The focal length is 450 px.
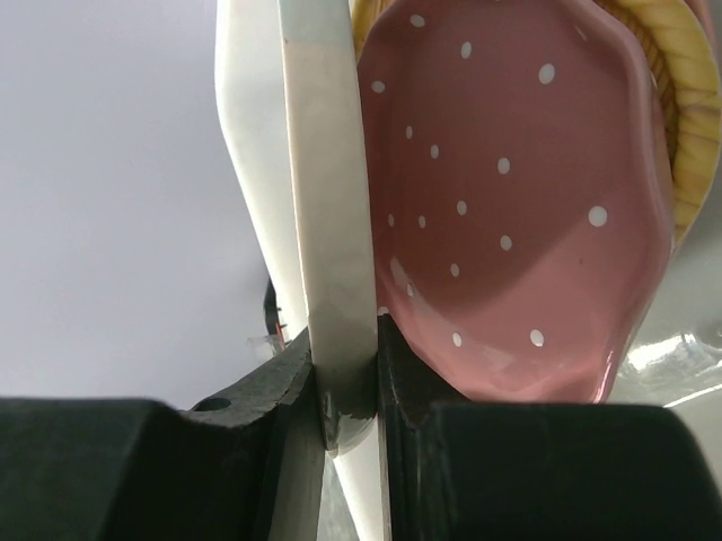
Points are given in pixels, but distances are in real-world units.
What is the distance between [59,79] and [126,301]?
1.196ft

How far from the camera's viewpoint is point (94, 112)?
384mm

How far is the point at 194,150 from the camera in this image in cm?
46.8

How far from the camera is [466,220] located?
0.623ft

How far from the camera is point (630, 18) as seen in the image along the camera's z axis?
0.135m

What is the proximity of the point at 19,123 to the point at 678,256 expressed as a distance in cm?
47.3

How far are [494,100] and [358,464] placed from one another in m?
0.191

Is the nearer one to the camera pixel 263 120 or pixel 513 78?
pixel 513 78

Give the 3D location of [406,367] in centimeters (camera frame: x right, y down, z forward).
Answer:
(0.8, 2.1, 9.5)

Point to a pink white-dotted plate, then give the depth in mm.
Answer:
(496,203), 172 mm

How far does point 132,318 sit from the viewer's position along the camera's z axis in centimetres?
67.6

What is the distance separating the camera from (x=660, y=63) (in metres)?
0.138

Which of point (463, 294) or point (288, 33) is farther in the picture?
point (463, 294)

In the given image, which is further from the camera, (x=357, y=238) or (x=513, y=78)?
(x=513, y=78)

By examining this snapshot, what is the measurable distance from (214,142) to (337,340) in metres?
0.426

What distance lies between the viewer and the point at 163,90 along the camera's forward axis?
39.5 centimetres

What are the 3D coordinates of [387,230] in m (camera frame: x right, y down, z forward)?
(0.010, -0.021, 0.246)

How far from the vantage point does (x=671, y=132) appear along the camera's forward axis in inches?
5.69
